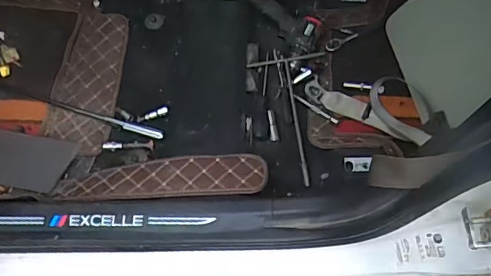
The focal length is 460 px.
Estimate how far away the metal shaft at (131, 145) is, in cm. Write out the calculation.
Edge pixels: (101, 145), (154, 145)
Real size ≈ 11.2 cm
Size in the image = 154 - 101 = 53 px
Depth = focal length × real size / size in the image = 460 × 11.2 / 53 = 97.2 cm
